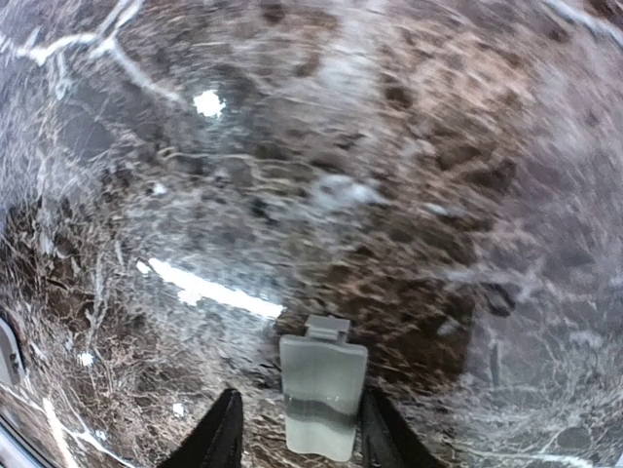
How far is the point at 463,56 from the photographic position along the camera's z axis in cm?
6.7

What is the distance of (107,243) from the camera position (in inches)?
4.25

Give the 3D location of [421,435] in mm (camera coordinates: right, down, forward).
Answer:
(40, 67, 93)

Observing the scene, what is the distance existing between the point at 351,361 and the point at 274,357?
0.027 m

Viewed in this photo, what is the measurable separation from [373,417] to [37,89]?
178 millimetres

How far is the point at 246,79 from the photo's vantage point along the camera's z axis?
8.2cm

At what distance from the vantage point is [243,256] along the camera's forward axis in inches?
3.70

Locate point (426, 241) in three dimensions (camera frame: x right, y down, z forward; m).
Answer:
(0.031, 0.002, 0.080)

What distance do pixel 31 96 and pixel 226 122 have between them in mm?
106

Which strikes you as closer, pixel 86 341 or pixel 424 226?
pixel 424 226

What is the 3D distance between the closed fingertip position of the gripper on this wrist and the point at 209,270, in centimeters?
5.0

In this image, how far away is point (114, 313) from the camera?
0.115 metres

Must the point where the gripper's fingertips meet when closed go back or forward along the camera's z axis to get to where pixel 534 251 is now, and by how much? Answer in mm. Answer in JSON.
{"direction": "back", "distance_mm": 21}

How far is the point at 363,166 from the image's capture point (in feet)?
0.262

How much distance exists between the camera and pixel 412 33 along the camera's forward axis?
6.9 centimetres

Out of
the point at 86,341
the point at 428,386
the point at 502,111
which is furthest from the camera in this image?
the point at 86,341

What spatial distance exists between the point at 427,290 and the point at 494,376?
0.037 meters

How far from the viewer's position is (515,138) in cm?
6.8

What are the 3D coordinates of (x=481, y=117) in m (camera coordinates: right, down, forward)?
(0.043, -0.028, 0.070)

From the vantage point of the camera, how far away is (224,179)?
0.090 metres

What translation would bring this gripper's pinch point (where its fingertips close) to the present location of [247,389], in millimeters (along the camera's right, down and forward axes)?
(-19, 1, 12)

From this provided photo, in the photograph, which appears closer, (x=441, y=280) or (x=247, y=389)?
(x=441, y=280)

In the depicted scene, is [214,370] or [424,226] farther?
[214,370]

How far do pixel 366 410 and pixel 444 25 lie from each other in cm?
10.8

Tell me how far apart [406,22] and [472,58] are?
19 mm

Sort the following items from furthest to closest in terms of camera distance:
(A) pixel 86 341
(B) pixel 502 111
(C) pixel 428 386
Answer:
(A) pixel 86 341, (C) pixel 428 386, (B) pixel 502 111

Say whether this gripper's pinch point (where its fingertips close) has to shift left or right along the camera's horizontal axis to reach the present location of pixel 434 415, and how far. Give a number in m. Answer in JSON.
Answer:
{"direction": "right", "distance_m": 0.042}
